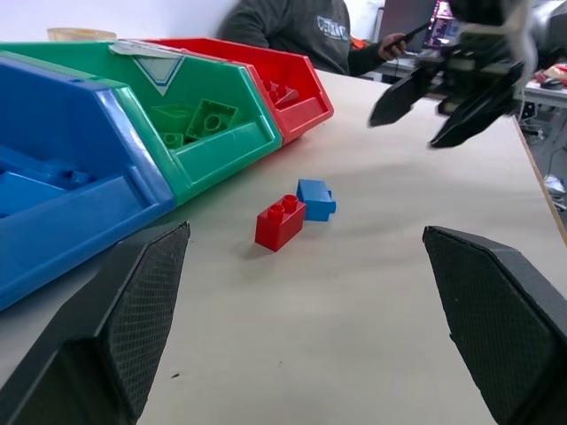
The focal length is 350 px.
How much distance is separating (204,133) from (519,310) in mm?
269

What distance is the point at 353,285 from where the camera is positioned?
19.7cm

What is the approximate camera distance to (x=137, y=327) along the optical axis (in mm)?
67

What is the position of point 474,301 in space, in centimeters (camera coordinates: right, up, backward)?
(4.3, -2.0, -7.8)

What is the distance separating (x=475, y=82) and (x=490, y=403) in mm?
270

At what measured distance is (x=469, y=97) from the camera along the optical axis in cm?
27.4

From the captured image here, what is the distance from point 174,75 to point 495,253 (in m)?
0.32

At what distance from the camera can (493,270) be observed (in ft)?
0.24

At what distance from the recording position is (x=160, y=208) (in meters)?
0.19

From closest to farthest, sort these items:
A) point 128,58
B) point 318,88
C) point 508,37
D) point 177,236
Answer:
point 177,236 < point 508,37 < point 128,58 < point 318,88

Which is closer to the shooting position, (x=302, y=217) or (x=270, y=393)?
(x=270, y=393)

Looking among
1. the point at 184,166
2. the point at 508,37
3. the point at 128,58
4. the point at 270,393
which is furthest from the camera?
the point at 128,58

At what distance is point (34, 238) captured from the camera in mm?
137

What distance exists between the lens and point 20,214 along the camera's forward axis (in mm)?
138

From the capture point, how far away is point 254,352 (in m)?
0.15

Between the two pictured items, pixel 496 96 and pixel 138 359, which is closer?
pixel 138 359

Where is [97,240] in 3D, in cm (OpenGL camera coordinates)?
(-8.3, -1.2, -15.4)

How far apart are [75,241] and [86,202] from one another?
0.065ft

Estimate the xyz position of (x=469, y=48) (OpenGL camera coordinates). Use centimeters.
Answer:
(14.5, 12.9, -26.9)

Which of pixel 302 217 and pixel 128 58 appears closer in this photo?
pixel 302 217

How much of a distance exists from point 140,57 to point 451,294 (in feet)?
1.07

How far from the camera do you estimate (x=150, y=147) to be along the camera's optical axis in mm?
191

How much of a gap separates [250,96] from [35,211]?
195 mm
